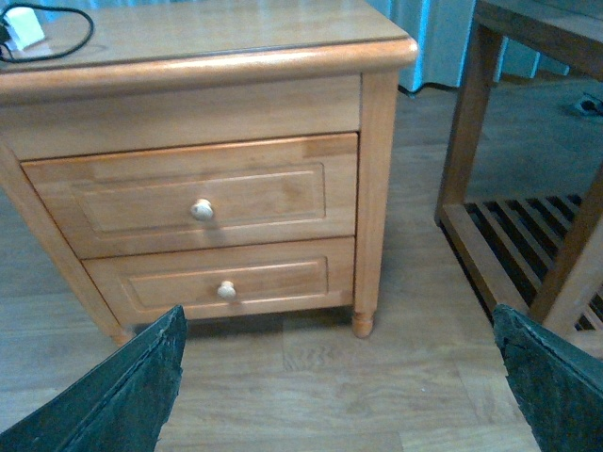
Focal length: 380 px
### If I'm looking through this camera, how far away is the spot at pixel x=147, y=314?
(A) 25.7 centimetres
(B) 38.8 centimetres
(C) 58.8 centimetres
C

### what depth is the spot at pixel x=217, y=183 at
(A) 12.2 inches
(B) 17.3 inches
B

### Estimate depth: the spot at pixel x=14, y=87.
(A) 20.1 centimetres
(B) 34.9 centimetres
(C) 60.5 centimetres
B

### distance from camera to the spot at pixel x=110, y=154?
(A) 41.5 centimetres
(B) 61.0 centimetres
A

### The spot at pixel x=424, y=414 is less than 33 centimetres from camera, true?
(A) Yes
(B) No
B

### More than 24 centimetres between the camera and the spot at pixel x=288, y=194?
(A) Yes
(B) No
A

